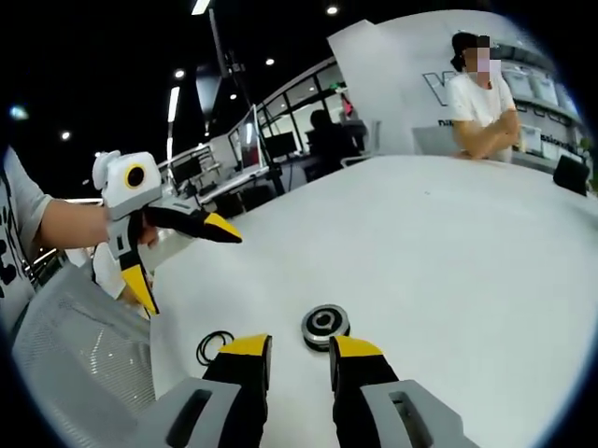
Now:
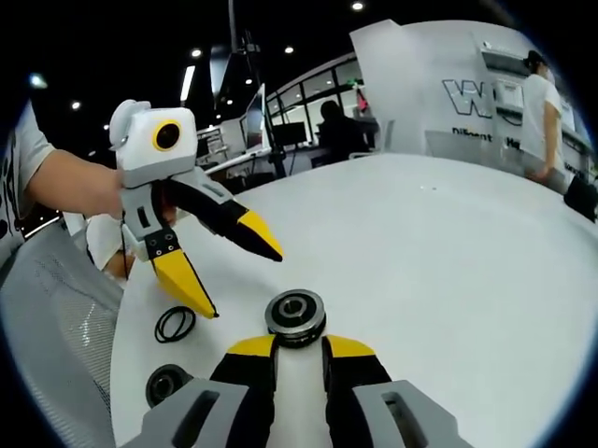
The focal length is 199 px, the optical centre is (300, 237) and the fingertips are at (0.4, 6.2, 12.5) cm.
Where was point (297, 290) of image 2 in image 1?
[325, 305]
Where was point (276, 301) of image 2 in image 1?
[309, 316]
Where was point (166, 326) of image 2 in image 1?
[207, 349]
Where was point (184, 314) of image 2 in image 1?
[223, 337]
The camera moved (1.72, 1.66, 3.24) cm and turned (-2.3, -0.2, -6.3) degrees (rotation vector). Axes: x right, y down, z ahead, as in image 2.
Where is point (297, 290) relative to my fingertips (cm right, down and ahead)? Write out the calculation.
In image 1: (325, 305)
Lens distortion: small
Without the rotation = (325, 305) rotated by (2.3, 0.2, 6.3) degrees = (318, 299)
Parallax in x = 318 - 297 = 21 px
Pixels from centre = 318 - 300 = 18 px
Depth = (focal length * move right - pixels from centre * move ahead) / parallax = (199 * 1.72 - 18 * 3.24) / 21 = (342.28 - 58.32) / 21 = 283.96 / 21 = 13.5 cm
Right of the camera = (x - centre x) * depth / focal length = (297 - 300) * 13.5 / 199 = -0.2 cm
Down from the camera = (y - centre y) * depth / focal length = (290 - 237) * 13.5 / 199 = 3.6 cm
Offset = (right, down, depth) - fingertips = (-0.2, 3.6, 13.5) - (0.4, 6.2, 12.5) = (-0.6, -2.6, 1.0) cm
Between the fingers? no
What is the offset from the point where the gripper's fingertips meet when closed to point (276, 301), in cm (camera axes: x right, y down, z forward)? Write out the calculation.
In image 1: (309, 316)
Lens distortion: small
Without the rotation = (309, 316) rotated by (2.3, 0.2, 6.3) degrees = (301, 307)
Parallax in x = 301 - 276 = 25 px
Pixels from centre = 301 - 300 = 1 px
Depth = (focal length * move right - pixels from centre * move ahead) / parallax = (199 * 1.72 - 1 * 3.24) / 25 = (342.28 - 3.24) / 25 = 339.04 / 25 = 13.6 cm
Right of the camera: about -1.8 cm
Down from the camera: about 4.6 cm
Offset = (right, down, depth) - fingertips = (-1.8, 4.6, 13.6) - (0.4, 6.2, 12.5) = (-2.2, -1.6, 1.1) cm
Between the fingers? maybe
